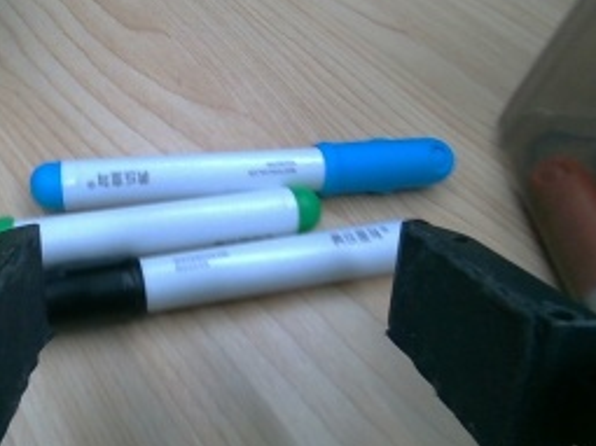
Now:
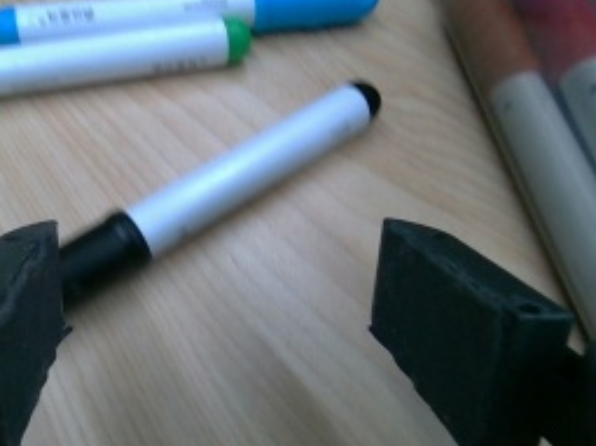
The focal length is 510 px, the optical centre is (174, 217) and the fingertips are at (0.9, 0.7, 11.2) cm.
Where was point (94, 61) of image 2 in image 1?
[150, 240]
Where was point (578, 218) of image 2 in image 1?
out of view
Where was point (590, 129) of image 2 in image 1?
out of view
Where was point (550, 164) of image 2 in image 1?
out of view
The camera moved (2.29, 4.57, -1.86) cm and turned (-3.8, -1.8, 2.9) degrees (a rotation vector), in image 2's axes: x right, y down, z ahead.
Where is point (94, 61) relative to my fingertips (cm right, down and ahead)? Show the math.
In image 1: (150, 240)
Lens distortion: small
Corrected for the turn = (150, 240) rotated by (3.8, 1.8, -2.9) degrees = (166, 207)
Disparity in y = 207 - 61 = 146 px
Pixels from centre = 207 - 217 = -10 px
Depth = (focal length * move down - pixels from centre * move ahead) / disparity = (510 * 4.57 - (-10) * (-1.86)) / 146 = (2330.7 - 18.6) / 146 = 2312.1 / 146 = 15.8 cm
Right of the camera = (x - centre x) * depth / focal length = (94 - 174) * 15.8 / 510 = -2.5 cm
Down from the camera = (y - centre y) * depth / focal length = (61 - 217) * 15.8 / 510 = -4.8 cm
From the fingertips = (right, down, depth) - fingertips = (-2.5, -4.8, 15.8) - (0.9, 0.7, 11.2) = (-3.4, -5.5, 4.6) cm
Between the fingers? no
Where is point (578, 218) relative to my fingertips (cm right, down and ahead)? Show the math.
In image 1: out of view, so can't triangulate
Depth by eye: about 13.2 cm
Right of the camera = (x - centre x) * depth / focal length = (578 - 174) * 13.2 / 510 = 10.5 cm
Down from the camera = (y - centre y) * depth / focal length = (218 - 217) * 13.2 / 510 = 0.0 cm
From the fingertips = (right, down, depth) - fingertips = (10.5, 0.0, 13.2) - (0.9, 0.7, 11.2) = (9.6, -0.7, 2.0) cm
Between the fingers? no
